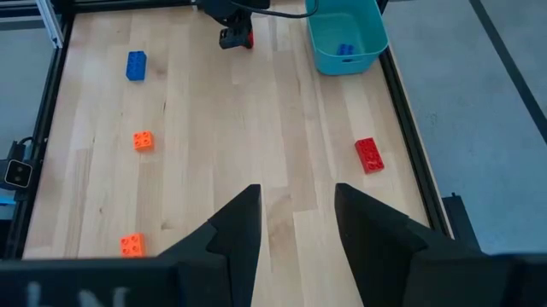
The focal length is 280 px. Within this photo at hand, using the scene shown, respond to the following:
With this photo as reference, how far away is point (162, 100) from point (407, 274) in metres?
0.607

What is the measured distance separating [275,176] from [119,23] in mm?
543

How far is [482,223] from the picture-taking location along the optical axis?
1.286 meters

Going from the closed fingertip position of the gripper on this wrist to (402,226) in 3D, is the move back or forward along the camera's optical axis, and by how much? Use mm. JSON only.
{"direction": "back", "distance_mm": 38}

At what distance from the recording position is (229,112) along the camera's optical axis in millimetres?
578

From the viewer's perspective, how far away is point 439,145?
1.430 metres

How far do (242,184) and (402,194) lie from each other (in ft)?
0.992

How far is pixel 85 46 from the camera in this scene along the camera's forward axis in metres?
0.643

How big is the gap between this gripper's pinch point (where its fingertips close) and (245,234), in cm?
4.1

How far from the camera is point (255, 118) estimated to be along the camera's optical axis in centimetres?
57.3

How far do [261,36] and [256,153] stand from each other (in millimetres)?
298

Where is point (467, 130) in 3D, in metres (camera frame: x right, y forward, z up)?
(1.047, 1.462, 0.124)

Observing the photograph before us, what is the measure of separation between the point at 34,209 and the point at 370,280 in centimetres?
63.1

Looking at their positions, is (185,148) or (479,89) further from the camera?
(479,89)

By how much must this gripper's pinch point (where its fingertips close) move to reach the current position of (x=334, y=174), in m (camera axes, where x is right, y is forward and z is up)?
(0.110, 0.422, -0.022)

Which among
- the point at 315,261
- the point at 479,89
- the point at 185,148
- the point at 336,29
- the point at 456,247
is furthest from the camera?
the point at 479,89

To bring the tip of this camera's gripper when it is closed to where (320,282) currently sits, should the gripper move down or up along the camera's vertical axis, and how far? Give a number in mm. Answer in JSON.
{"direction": "down", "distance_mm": 199}

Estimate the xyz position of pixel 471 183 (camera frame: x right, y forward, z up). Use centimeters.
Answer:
(98.7, 135.4, -15.1)

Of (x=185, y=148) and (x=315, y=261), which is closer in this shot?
(x=315, y=261)

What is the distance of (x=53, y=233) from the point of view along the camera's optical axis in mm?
487

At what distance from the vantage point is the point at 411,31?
1.713 metres

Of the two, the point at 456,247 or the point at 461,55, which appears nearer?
the point at 456,247

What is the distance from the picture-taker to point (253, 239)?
84mm

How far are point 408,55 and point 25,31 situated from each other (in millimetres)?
1749

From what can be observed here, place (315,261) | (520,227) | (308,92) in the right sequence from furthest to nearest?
(520,227)
(308,92)
(315,261)

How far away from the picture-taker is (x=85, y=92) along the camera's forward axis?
23.48 inches

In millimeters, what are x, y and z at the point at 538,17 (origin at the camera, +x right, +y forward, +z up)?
(1697, 1749, 862)
